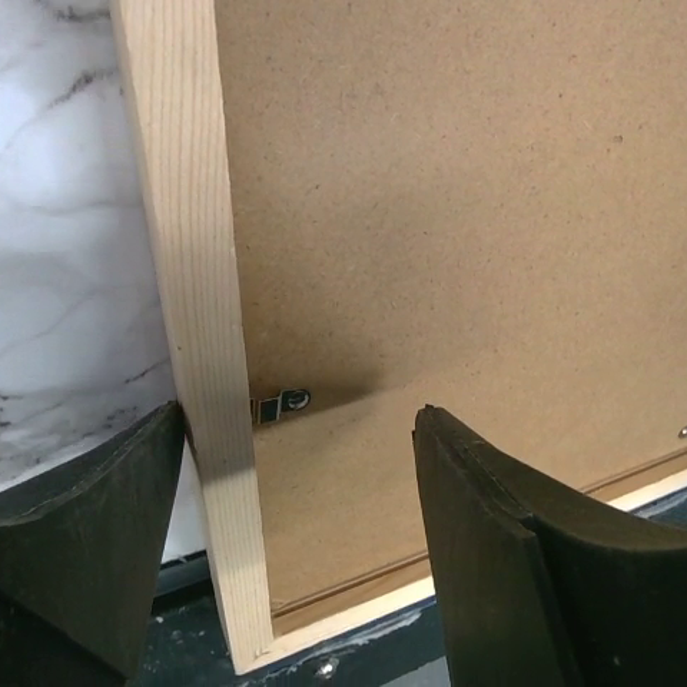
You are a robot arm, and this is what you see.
Left or right of the claw is the bar @ x=189, y=286? Reply in plain English.
Answer: That's left.
how far is the bar @ x=189, y=286 in front of gripper along the direction its pointing
Reply in plain English.
Answer: I'd say 0.008 m.
